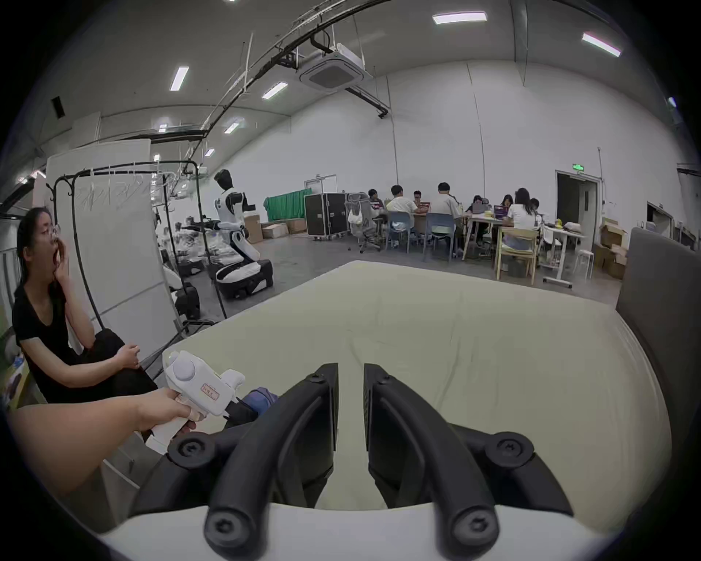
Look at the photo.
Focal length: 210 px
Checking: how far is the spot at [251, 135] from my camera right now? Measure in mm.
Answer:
7418 mm
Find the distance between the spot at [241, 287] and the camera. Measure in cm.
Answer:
220.2 cm
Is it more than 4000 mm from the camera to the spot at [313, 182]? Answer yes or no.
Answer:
Yes
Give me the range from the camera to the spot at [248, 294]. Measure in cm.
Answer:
229.8 cm
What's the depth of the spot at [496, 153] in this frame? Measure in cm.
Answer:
378.5 cm
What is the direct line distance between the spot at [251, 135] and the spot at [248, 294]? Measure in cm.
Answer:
926.3 cm
